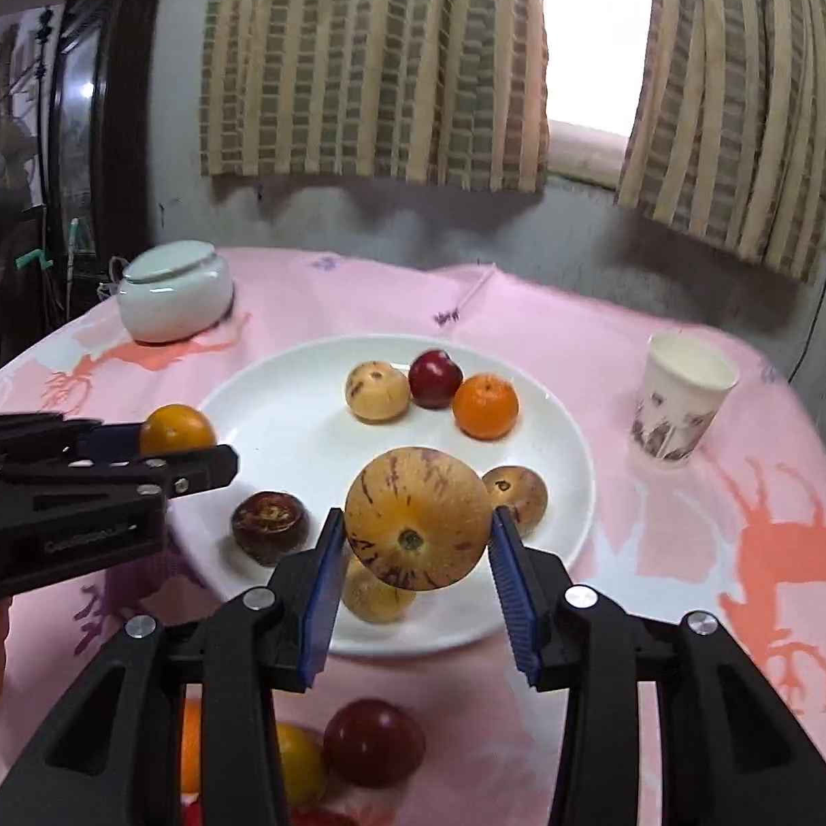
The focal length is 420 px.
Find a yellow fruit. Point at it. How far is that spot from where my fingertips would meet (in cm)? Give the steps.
Where the fingertips would meet: pixel (425, 528), depth ≈ 12.9 cm
Yellow fruit: pixel (418, 510), depth ≈ 10.2 cm
Forward = object depth - fingertip depth = 10.2 - 12.9 = -2.7 cm
Right of the fingertips ≈ -0.2 cm
Down from the fingertips ≈ -1.2 cm
Distance = sqrt(forward^2 + right^2 + down^2) = sqrt((-2.7)^2 + (-0.2)^2 + (-1.2)^2) = 3.0 cm
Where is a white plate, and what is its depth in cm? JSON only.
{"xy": [282, 412], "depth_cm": 29.8}
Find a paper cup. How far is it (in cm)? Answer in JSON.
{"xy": [690, 378], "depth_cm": 22.3}
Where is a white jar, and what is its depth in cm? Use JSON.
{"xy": [175, 289], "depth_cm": 35.8}
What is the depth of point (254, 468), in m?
0.255
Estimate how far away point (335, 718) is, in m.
0.129
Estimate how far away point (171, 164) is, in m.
1.029
